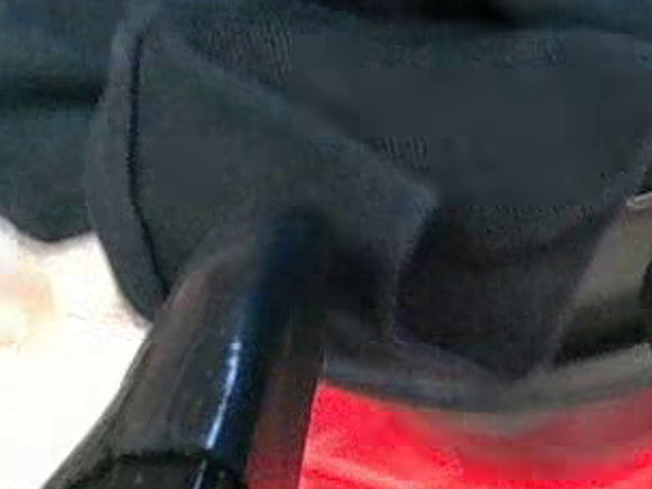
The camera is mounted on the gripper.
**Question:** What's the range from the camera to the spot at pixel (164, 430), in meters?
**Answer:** I'd say 0.065m.

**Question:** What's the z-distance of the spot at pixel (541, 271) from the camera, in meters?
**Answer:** Estimated at 0.130m.

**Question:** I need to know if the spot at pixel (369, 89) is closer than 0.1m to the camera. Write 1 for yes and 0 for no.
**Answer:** 0

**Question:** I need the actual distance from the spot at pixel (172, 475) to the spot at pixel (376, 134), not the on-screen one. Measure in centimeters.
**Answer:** Close to 8.6cm.

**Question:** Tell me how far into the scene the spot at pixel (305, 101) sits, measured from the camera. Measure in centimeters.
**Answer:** Estimated at 14.1cm.

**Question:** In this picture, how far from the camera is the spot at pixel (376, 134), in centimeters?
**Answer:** Maybe 13.9cm.

